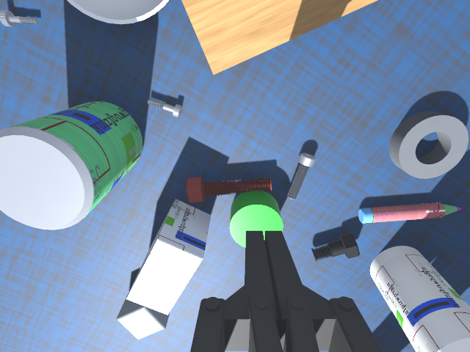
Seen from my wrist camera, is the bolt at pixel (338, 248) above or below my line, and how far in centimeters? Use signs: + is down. 11.6
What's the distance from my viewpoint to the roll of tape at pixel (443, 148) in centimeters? 26.8
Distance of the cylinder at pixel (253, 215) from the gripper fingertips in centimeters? 14.7
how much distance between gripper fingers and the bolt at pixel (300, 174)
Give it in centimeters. 16.3
